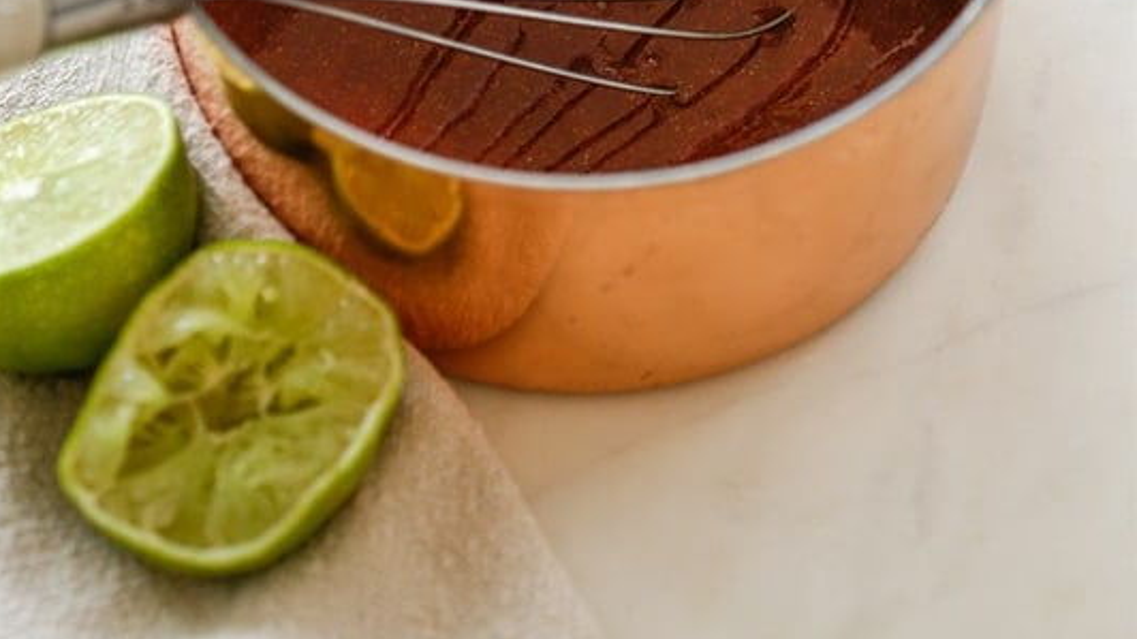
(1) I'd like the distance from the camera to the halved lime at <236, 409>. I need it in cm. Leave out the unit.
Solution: 54.4
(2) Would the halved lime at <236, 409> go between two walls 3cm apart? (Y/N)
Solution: N
